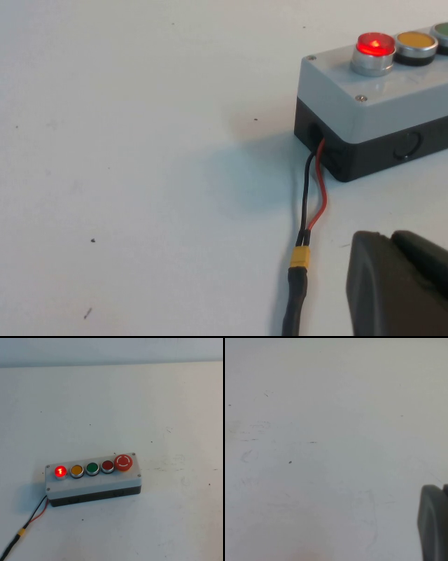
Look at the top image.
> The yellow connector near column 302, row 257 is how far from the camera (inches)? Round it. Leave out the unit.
10
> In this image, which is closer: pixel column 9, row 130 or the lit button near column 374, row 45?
lit button near column 374, row 45
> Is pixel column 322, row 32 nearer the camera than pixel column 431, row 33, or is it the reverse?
pixel column 431, row 33
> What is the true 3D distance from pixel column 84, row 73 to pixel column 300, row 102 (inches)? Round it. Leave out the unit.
10
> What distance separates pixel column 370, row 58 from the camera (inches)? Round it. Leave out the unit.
11
